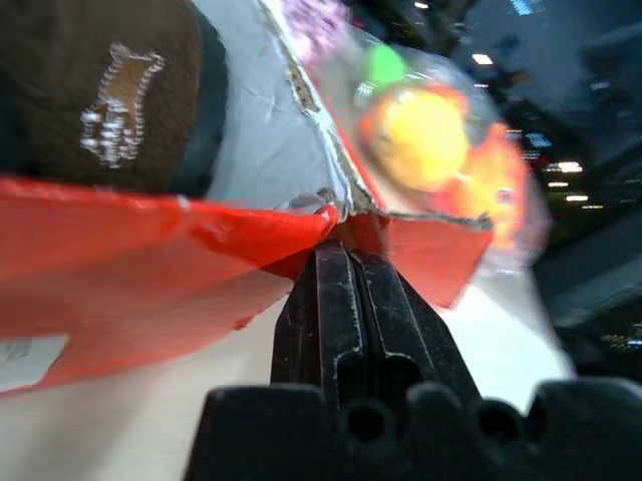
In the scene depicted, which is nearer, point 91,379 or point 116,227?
point 116,227

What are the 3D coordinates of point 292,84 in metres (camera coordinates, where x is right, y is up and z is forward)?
(-0.007, 0.048, 0.123)

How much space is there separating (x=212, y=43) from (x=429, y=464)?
0.152m

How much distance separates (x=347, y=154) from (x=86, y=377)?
0.097m

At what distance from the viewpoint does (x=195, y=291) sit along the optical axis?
0.278 ft

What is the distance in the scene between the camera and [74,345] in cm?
9.2

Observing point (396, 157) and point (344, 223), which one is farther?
point (396, 157)

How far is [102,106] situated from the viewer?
0.419 ft

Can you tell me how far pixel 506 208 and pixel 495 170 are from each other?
33mm

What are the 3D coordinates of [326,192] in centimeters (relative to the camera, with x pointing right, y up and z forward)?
(0.2, 1.1, 9.6)

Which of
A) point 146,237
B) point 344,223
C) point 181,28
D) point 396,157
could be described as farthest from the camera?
point 396,157

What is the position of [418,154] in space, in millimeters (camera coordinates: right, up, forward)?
(71, 59, 275)

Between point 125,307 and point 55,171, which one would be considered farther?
point 55,171

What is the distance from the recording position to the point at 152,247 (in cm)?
7.0

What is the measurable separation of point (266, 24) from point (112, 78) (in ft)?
0.183

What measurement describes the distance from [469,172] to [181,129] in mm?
222

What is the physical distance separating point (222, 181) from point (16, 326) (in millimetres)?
77

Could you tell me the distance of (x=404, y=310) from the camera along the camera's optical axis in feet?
0.222

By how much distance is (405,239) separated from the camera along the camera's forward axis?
9.9 centimetres

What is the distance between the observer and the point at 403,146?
273mm

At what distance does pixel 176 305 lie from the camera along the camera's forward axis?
8.9cm

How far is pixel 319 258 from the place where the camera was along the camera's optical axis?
0.078 m

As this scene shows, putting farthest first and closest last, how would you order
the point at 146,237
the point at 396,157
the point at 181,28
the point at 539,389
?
the point at 396,157 → the point at 181,28 → the point at 146,237 → the point at 539,389
